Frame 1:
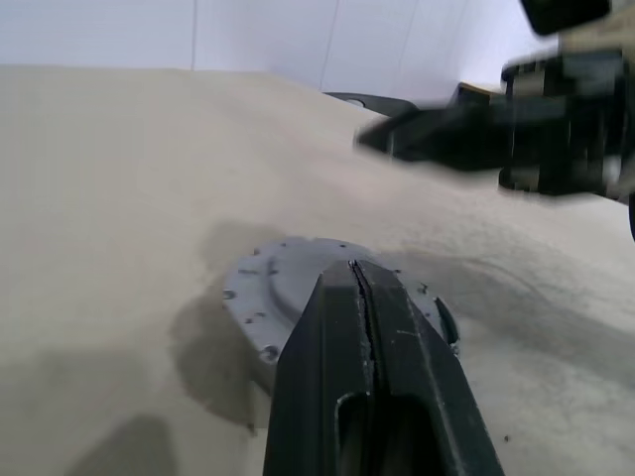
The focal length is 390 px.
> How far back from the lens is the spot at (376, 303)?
7.2 cm
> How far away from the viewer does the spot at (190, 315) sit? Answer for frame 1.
19.2 cm
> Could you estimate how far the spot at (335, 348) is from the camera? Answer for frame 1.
6.3 cm
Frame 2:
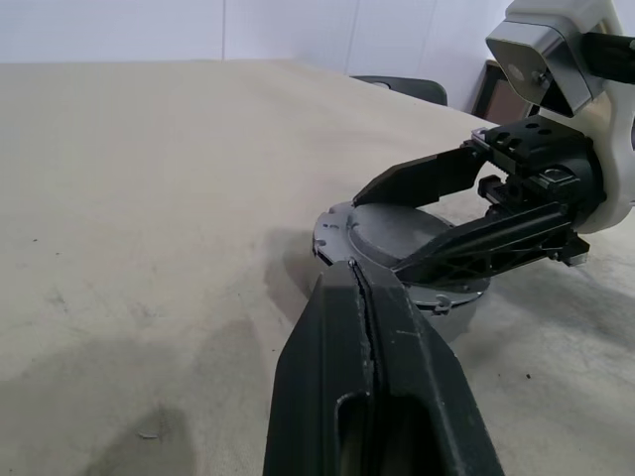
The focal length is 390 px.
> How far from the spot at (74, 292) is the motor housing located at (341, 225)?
13.1 cm
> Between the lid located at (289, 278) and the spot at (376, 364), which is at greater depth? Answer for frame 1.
the lid located at (289, 278)
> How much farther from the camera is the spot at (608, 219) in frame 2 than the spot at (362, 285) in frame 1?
9.0 cm
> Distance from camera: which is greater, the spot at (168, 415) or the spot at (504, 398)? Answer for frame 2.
the spot at (504, 398)
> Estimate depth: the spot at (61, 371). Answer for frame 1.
15.3 cm
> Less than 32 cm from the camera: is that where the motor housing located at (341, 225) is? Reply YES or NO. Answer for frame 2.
YES
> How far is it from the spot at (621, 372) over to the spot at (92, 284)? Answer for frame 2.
26.3 cm
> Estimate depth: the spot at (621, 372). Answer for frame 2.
19.0 cm
